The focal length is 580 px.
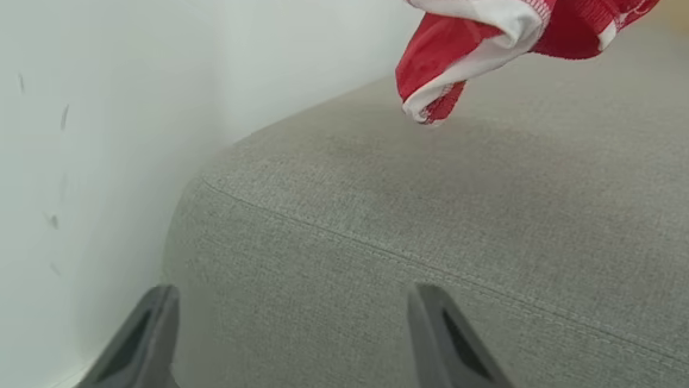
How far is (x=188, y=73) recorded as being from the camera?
2.078 ft

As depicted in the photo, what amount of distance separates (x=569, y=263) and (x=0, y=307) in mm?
471

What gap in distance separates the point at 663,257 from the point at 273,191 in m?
0.274

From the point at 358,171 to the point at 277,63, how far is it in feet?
1.137

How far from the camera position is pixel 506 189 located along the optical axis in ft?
1.473

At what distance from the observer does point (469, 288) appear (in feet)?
1.252

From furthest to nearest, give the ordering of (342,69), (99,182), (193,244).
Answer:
(342,69)
(99,182)
(193,244)

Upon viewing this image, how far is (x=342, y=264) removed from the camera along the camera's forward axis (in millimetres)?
414

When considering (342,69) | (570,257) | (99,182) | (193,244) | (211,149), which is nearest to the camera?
(570,257)

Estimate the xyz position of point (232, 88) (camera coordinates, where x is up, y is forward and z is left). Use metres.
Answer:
(0.123, 0.702, 0.132)

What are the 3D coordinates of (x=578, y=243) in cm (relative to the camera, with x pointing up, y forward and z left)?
(-3.4, 39.7, -15.6)

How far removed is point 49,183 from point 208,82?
0.223 m

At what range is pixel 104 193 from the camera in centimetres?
56.8

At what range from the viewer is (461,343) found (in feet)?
0.355

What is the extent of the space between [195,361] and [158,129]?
0.258 metres

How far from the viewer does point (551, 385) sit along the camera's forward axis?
351 mm

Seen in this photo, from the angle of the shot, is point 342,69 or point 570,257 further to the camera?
point 342,69

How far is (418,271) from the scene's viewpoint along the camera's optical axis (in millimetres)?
396

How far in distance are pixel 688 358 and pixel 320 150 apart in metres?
0.302

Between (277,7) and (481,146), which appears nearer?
(481,146)

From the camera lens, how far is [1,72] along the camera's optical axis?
45.1 cm

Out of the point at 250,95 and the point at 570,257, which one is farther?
the point at 250,95

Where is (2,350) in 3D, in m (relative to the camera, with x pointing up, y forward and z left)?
(-0.144, 0.498, 0.319)
